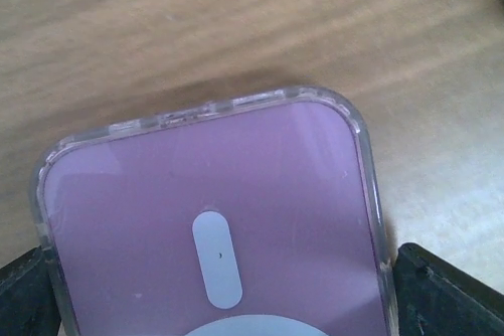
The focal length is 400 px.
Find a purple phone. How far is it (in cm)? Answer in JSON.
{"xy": [212, 231], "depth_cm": 7.9}
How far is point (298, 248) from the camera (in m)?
0.079
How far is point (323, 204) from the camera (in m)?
0.079
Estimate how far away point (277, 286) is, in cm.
7.9
